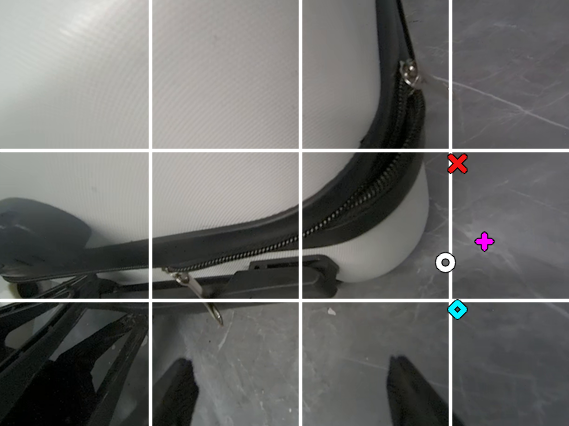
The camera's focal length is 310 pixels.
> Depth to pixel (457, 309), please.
The camera sees pixel (457, 309) at a depth of 18.2cm.
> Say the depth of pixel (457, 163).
The distance from the camera to pixel (457, 163) is 22.1cm.
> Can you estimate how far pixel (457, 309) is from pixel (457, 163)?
The actual distance between pixel (457, 163) and pixel (457, 309) is close to 9.8cm.
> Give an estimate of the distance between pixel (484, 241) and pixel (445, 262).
The vector from pixel (484, 241) to pixel (445, 262) has a length of 2.5cm.
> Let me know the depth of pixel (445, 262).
Along the camera's viewing axis, pixel (445, 262) is 19.6cm out.
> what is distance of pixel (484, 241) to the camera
Looking through the camera, pixel (484, 241) is about 19.2cm away.
